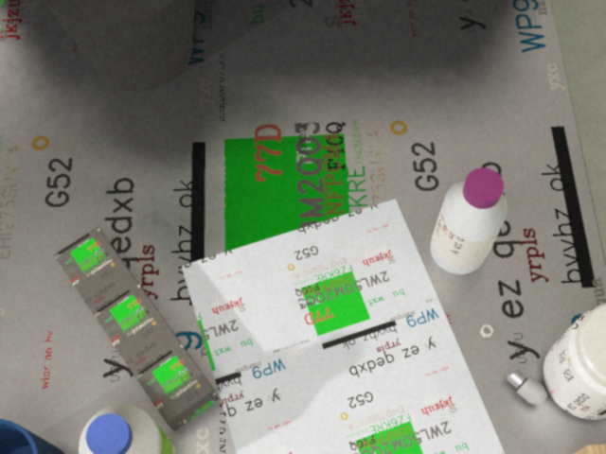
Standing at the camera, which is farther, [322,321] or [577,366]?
[322,321]

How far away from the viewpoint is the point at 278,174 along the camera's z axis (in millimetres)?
790

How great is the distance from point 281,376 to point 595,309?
26.3 centimetres

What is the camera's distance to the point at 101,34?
2.355 feet

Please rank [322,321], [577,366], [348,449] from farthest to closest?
[322,321]
[348,449]
[577,366]

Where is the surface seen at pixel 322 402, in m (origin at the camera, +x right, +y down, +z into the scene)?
(0.016, 0.149, 0.699)

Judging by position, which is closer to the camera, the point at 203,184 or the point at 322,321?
the point at 322,321

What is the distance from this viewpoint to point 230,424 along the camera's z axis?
692 mm

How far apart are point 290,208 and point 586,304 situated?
0.28 meters

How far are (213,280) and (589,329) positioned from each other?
1.064 feet

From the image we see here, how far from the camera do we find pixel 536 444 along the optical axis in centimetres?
68.2

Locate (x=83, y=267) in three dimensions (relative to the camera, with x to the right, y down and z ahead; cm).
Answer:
(-19.0, 3.5, 71.3)

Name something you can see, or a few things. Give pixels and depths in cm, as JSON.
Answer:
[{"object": "plug", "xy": [527, 387], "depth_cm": 68.4}, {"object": "bottle", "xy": [469, 221], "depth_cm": 65.8}]

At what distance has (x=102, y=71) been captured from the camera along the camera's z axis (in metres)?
0.81

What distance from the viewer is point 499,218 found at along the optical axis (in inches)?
26.08

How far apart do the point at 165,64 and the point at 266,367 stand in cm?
30.9

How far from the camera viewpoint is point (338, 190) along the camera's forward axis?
78.2cm

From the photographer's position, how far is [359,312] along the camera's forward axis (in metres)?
0.73
